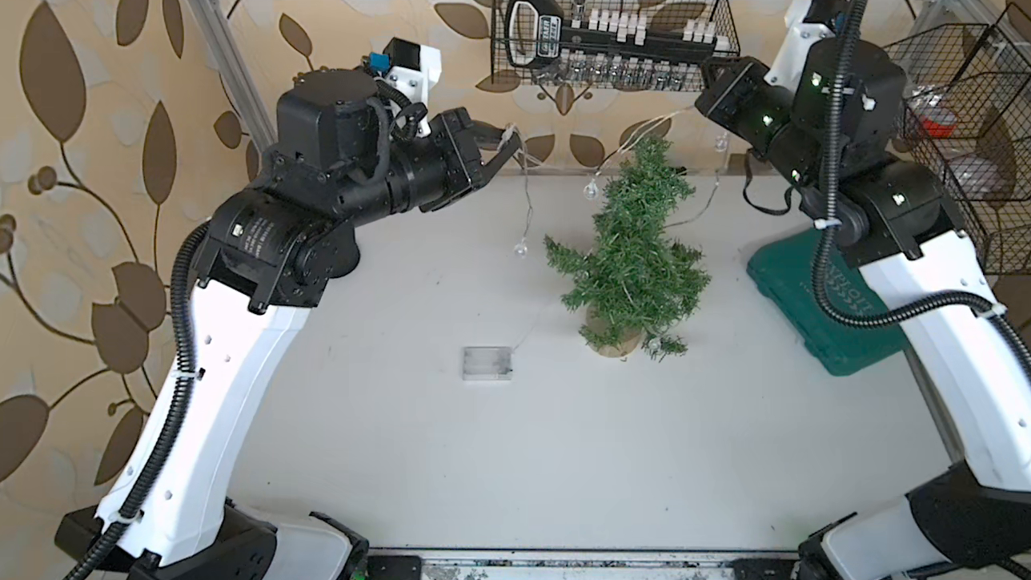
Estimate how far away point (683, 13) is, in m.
0.966
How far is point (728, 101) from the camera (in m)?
0.552
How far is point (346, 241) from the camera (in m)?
0.424
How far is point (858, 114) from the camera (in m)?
0.434
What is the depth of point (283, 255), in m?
0.381
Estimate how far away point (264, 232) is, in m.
0.388
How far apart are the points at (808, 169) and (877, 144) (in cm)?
5.3
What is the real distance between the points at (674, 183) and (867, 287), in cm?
24.6
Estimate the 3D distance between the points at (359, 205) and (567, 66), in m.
0.547
